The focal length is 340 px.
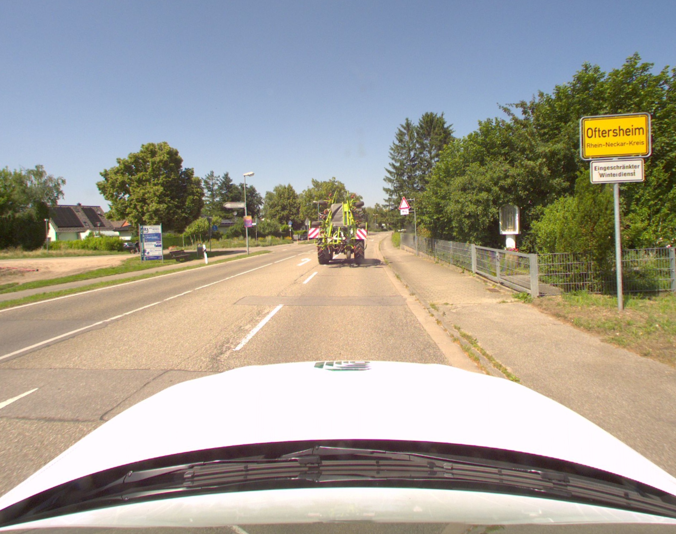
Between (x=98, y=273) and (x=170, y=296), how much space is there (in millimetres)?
12771

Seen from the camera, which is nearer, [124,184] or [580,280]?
[580,280]

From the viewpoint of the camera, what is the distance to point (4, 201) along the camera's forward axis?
137 feet

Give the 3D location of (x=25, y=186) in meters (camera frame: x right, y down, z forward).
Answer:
(-41.50, -10.61, 44.68)

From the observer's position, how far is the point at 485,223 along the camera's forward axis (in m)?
10.4

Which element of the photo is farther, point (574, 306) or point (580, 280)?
point (580, 280)

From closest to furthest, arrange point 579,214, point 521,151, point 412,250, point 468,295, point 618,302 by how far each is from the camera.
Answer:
point 618,302 < point 579,214 < point 468,295 < point 521,151 < point 412,250

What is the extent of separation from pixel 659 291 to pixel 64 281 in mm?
20954

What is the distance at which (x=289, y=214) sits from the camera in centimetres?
7572

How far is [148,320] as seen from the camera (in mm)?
6453

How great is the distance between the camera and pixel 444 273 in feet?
39.2

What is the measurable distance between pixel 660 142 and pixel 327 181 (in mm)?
52153

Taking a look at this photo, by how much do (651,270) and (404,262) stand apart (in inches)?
391

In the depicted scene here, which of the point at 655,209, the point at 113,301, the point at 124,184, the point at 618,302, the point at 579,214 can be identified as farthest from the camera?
the point at 124,184

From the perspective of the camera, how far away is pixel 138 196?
2534 centimetres

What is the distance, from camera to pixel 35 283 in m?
15.8

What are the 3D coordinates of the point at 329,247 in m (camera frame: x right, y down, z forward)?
(-0.33, -0.87, 15.12)

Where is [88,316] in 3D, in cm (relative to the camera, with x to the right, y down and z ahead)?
(-493, 94, 692)

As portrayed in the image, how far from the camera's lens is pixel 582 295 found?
21.3ft

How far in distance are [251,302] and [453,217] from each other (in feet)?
26.9

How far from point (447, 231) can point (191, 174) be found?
80.1 ft

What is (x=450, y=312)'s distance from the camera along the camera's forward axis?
252 inches

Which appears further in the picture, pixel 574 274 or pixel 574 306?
pixel 574 274
